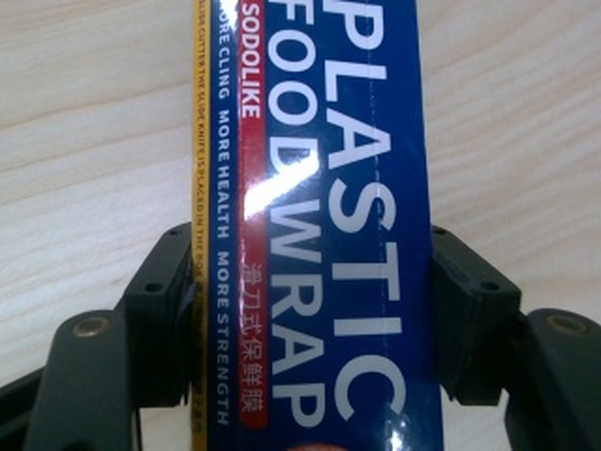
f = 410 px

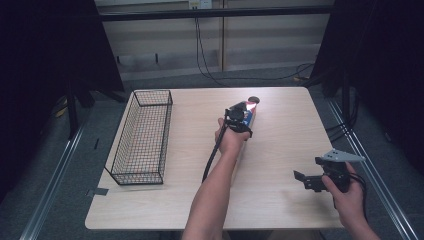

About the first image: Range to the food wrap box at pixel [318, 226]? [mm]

84

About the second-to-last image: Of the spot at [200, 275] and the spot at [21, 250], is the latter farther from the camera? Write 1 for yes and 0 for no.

1

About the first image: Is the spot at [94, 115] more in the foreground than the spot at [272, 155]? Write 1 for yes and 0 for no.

0

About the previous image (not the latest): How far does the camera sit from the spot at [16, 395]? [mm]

60

